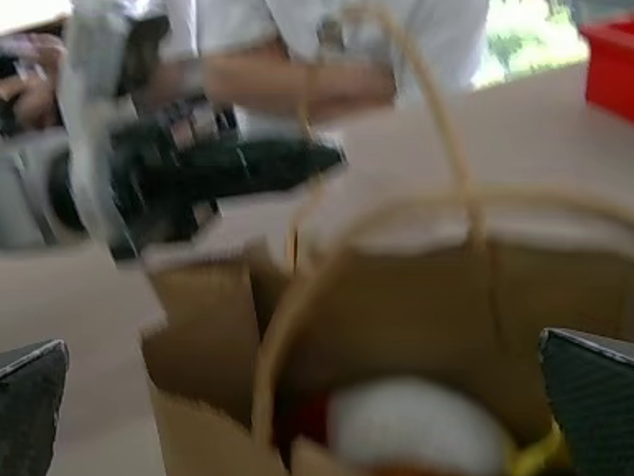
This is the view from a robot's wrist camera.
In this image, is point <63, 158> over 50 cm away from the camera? No.
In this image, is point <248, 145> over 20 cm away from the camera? Yes.
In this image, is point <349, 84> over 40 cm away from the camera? Yes.
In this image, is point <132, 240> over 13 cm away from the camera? Yes.
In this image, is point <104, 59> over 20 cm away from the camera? Yes.
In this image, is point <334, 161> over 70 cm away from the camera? No.
